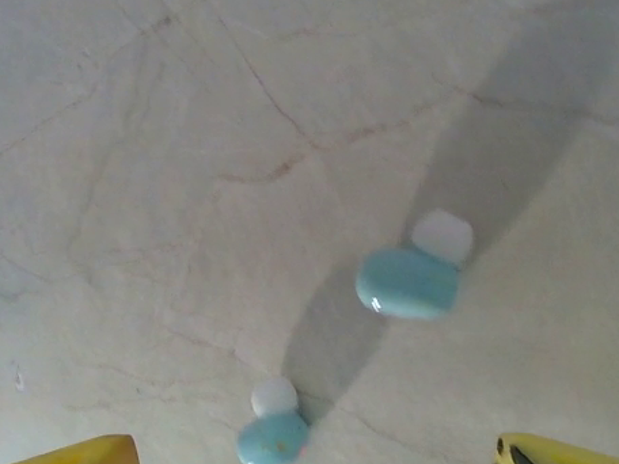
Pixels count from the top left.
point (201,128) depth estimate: 15 centimetres
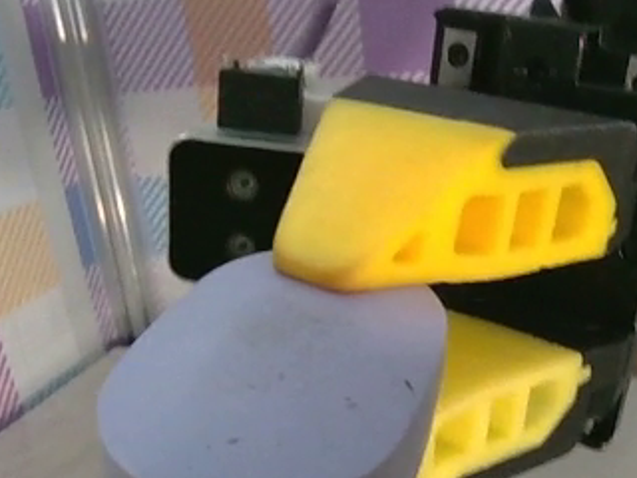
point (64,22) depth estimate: 78 centimetres
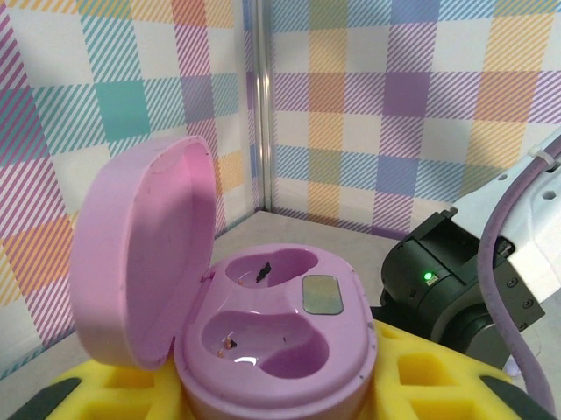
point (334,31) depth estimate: 74 centimetres
